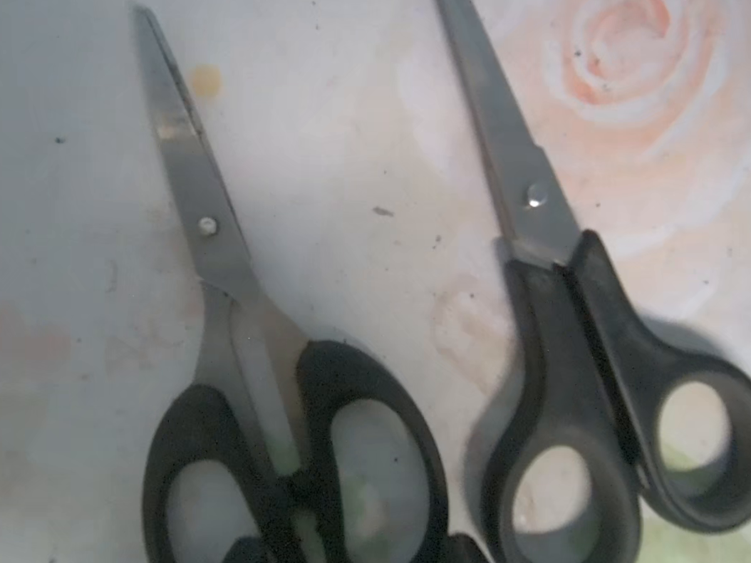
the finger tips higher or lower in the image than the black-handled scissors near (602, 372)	Lower.
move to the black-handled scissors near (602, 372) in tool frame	Right by 50 mm, up by 27 mm and forward by 15 mm.
